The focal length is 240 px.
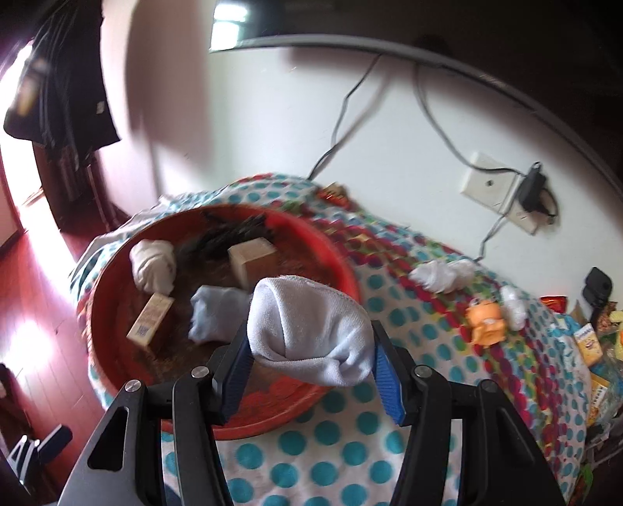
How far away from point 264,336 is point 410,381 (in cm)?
5.9

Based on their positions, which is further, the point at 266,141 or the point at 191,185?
the point at 191,185

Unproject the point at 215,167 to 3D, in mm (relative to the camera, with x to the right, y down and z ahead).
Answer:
(-275, -278, 615)

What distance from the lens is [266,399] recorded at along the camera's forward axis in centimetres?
19.9

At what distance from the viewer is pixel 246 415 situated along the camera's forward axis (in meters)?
0.184

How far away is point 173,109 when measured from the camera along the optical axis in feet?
1.817

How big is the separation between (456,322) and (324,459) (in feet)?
0.831

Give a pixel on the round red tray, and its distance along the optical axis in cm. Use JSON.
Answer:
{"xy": [117, 374], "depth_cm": 17.3}

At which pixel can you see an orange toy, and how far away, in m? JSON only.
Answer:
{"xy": [485, 321], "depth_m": 0.252}

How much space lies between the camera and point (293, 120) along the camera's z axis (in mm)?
435

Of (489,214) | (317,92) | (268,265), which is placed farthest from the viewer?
(317,92)

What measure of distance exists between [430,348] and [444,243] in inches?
10.06

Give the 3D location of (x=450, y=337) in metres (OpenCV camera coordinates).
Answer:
(0.189, 0.098, 0.274)

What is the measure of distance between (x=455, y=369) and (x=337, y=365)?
0.241 metres

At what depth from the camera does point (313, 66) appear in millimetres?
343

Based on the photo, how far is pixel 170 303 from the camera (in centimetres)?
22.5

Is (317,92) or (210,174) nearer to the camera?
(317,92)

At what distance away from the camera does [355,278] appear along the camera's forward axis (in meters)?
0.277

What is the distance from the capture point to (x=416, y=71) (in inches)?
10.70
